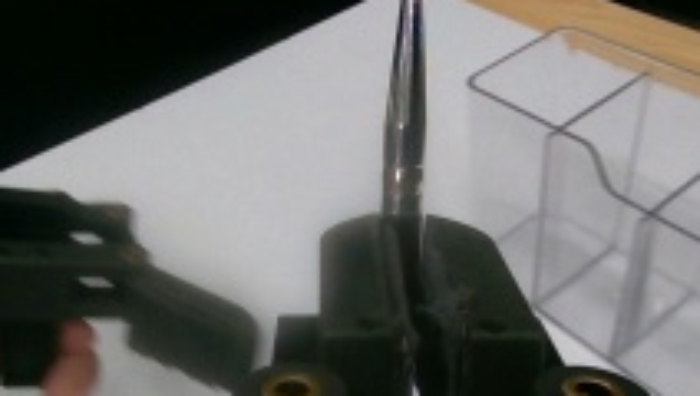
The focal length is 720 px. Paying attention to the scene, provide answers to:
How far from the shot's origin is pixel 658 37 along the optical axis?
0.524 metres

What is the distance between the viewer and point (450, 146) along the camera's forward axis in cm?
42.3

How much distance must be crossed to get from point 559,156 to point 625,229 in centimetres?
3.5

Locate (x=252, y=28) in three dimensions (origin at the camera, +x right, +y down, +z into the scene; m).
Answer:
(-0.152, -0.264, 1.136)

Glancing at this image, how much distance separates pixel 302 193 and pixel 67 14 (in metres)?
0.686

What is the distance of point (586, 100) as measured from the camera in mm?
308

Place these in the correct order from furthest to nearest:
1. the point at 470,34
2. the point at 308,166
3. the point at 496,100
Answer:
the point at 470,34
the point at 308,166
the point at 496,100

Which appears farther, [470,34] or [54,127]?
[54,127]

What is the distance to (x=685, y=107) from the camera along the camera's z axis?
10.99 inches

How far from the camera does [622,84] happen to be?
29.5cm

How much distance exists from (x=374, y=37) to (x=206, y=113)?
139mm

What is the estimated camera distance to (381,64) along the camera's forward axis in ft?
1.649

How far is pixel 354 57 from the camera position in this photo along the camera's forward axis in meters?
0.515

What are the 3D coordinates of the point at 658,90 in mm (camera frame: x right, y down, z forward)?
(120, -41, 285)

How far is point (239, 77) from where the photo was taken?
1.688 feet

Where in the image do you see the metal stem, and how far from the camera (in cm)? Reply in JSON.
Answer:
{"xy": [401, 117], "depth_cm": 10.0}

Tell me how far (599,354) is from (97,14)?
86.8 cm

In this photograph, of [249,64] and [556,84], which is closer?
[556,84]
